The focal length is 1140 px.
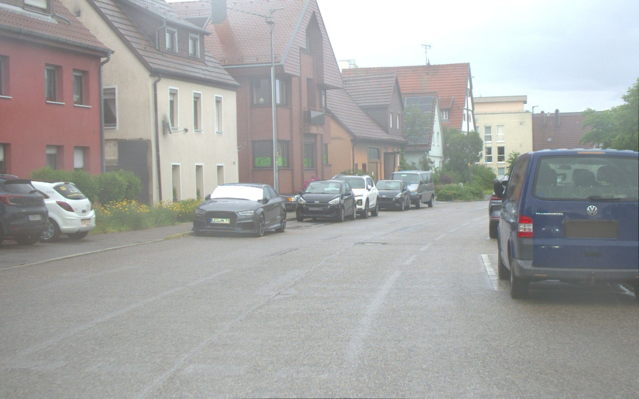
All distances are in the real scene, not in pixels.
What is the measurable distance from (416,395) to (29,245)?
18.5 meters

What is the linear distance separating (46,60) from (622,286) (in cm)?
2239

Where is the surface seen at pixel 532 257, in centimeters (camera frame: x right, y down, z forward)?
(268, 77, 1415)

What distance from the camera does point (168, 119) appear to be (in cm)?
4069

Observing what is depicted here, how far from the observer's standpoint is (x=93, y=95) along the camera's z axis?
117 feet

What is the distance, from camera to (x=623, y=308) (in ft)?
46.4

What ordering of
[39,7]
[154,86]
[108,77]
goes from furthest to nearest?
[154,86] → [108,77] → [39,7]

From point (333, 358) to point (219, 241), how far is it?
18.9 metres

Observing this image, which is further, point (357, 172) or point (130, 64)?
point (357, 172)

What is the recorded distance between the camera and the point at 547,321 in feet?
42.3

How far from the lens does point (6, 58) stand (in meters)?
31.0

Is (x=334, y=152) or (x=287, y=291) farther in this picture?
(x=334, y=152)

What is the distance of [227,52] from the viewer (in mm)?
56015

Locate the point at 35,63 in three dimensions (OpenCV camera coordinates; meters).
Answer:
(-7.93, -3.69, 32.09)

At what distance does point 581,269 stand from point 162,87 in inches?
1111

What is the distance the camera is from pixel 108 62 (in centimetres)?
3633

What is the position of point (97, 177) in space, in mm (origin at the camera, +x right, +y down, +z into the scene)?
(-6287, -510, 32576)

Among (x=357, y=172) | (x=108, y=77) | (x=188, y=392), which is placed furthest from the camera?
(x=357, y=172)

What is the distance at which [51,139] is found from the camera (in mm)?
32821

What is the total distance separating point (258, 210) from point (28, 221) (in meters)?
7.28

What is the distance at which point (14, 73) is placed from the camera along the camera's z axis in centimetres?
3129

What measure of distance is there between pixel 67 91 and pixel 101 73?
1.94m

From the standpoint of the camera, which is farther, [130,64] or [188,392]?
[130,64]
